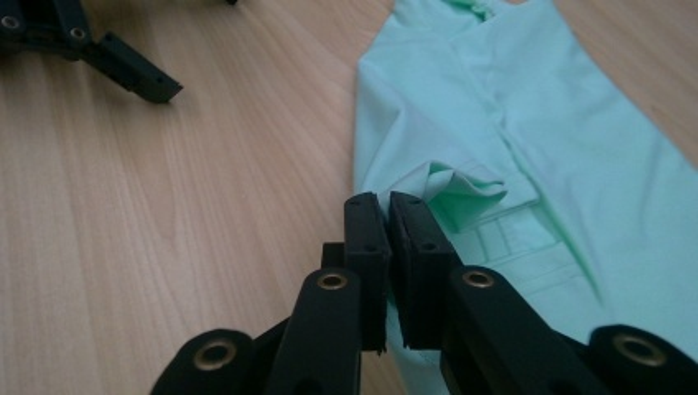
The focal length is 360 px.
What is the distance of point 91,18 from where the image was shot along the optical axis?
23.0cm

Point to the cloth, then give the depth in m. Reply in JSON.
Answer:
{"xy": [534, 124], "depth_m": 0.211}

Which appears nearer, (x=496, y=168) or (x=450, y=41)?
(x=496, y=168)

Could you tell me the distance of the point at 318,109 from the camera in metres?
0.210

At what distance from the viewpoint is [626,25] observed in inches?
10.45

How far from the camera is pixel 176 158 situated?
7.40 inches

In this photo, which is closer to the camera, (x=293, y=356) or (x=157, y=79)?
(x=293, y=356)

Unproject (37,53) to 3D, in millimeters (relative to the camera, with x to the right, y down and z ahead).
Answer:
(-188, -87, 215)

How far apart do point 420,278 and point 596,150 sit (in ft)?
0.611

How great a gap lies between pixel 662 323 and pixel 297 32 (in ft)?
0.842

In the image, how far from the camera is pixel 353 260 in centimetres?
7.7

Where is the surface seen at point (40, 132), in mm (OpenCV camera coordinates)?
(-165, -35, 190)

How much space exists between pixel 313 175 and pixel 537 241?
11.8 cm

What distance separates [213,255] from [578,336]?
16.9 centimetres

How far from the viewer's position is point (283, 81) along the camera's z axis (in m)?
0.217

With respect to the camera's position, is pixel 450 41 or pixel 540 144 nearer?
pixel 540 144

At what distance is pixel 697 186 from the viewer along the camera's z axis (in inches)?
7.79

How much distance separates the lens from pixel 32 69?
209 mm
